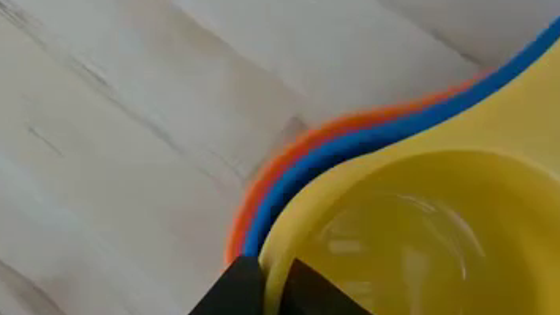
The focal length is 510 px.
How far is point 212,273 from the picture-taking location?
187 millimetres

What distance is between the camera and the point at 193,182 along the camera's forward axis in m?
0.19

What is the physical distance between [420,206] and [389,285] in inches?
0.85

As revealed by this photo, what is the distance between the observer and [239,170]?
0.19 meters

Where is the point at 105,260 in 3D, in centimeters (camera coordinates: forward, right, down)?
(19.0, -6.8, 4.0)

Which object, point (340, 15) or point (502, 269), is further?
point (340, 15)

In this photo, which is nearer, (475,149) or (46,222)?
(475,149)

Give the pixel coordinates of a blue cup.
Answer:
(260,220)

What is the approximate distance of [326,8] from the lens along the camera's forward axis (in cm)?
19.3

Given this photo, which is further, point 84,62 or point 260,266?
point 84,62

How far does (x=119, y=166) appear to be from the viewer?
193 millimetres

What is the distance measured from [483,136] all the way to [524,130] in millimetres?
13

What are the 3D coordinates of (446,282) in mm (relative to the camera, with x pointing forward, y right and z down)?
(135, 42, 32)

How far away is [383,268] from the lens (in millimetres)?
132

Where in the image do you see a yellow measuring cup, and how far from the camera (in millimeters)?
(457, 282), 135 millimeters

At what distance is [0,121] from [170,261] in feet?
0.30

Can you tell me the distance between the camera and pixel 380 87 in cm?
18.9

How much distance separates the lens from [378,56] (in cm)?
19.0

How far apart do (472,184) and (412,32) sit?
0.08 metres
